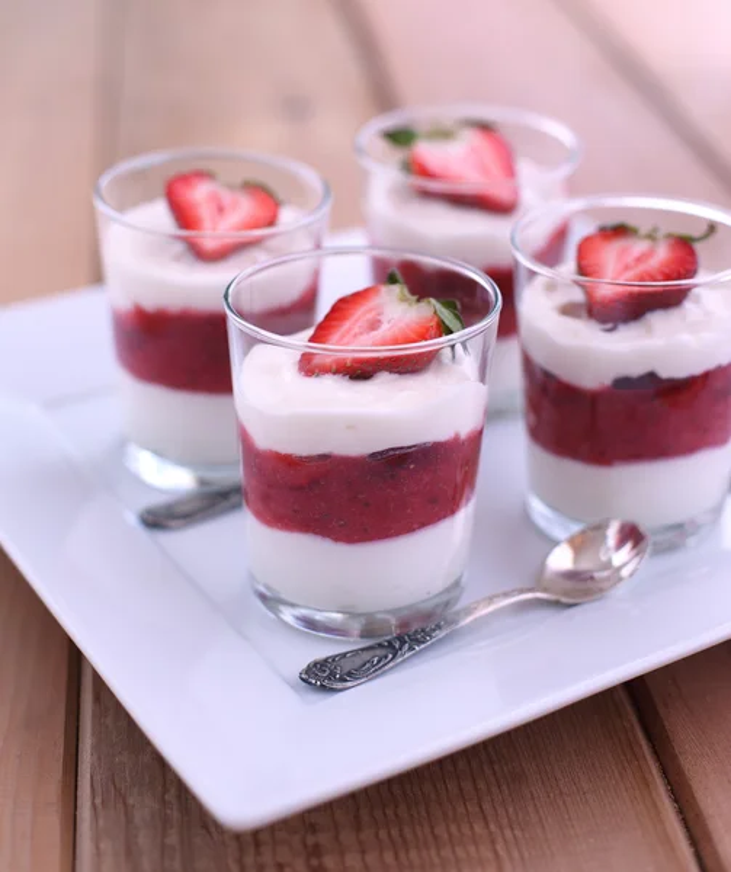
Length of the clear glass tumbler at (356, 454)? approx. 93 mm
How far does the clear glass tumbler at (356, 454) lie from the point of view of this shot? approx. 474 mm
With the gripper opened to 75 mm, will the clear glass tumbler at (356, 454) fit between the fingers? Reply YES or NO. YES
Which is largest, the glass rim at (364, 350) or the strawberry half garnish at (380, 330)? the glass rim
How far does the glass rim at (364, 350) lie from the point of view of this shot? approx. 468 mm
